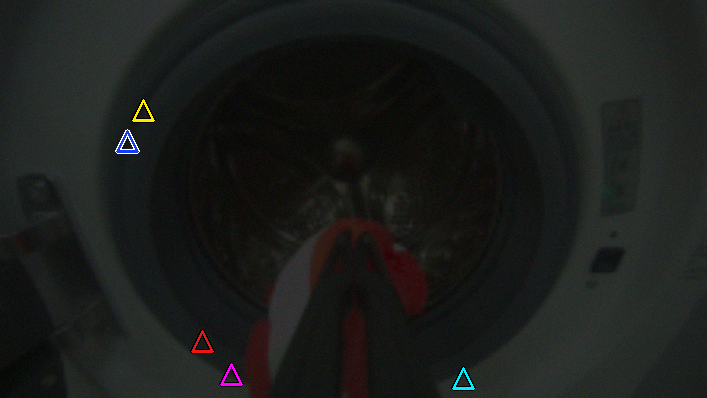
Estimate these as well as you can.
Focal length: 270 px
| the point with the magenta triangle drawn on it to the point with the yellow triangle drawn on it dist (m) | 0.265 |
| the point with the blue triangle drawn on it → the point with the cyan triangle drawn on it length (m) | 0.366 |
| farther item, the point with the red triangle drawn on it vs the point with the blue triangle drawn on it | point with the red triangle drawn on it |
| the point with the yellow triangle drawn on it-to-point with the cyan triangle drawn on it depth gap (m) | 0.092 |
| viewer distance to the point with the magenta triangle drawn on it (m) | 0.281 |
